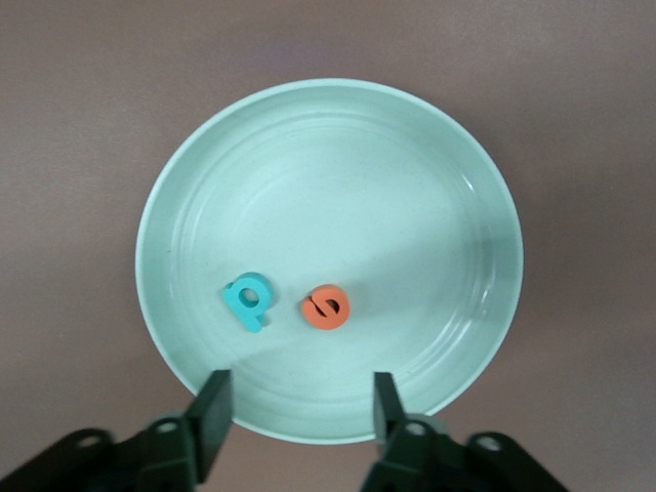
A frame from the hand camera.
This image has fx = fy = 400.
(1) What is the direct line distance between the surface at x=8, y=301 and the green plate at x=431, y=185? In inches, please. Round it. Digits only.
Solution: 10
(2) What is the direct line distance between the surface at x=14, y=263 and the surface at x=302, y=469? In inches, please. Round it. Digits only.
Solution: 9
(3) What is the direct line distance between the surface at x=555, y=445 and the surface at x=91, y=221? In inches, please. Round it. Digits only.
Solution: 13
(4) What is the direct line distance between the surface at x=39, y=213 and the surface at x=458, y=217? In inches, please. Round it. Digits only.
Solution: 9
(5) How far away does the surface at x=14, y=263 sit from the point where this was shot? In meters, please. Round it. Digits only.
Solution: 0.22
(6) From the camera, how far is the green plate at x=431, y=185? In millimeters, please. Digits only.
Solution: 210
